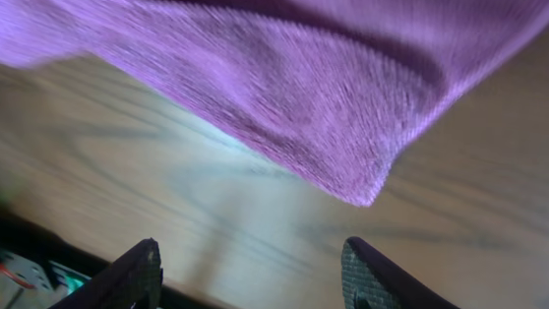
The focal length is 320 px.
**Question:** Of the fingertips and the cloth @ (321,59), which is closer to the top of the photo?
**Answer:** The cloth @ (321,59) is nearer the top of the photo than the fingertips.

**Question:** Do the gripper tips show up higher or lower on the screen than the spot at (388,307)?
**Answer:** The gripper tips are higher in the photo.

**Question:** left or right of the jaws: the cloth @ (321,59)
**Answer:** It's right for the cloth @ (321,59).

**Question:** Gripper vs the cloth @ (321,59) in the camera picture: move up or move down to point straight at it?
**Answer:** Looks like up.

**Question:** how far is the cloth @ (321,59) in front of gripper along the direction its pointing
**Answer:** It's 63 millimetres.

